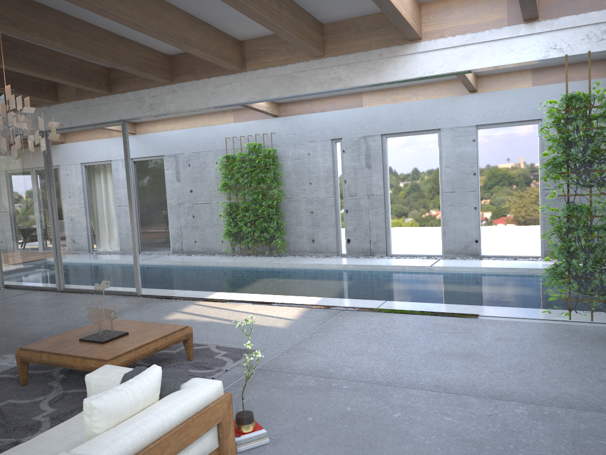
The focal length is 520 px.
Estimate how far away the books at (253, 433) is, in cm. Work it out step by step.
Edges: (234, 435), (266, 431)
Real size ~ 20.8 cm
Size in the image = sqrt((266 - 234)**2 + (435 - 431)**2) = 32 px
Depth = focal length * real size / size in the image = 520 * 20.8 / 32 = 338.0 cm
